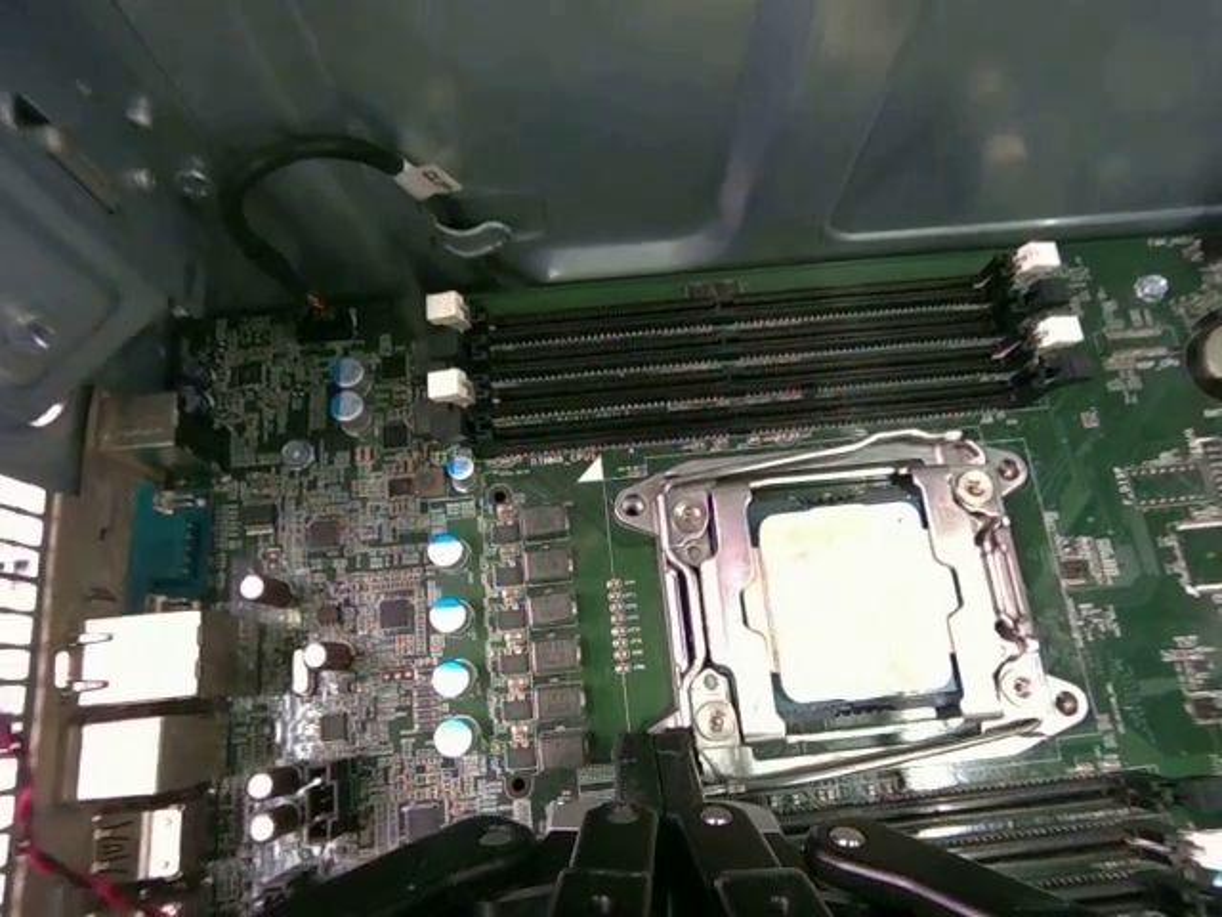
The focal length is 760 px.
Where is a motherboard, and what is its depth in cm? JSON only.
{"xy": [472, 533], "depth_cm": 18.4}
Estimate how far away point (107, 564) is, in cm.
16.1
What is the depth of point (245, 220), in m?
0.157
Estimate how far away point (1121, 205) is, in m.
0.197
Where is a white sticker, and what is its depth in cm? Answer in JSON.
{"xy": [422, 182], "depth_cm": 16.3}
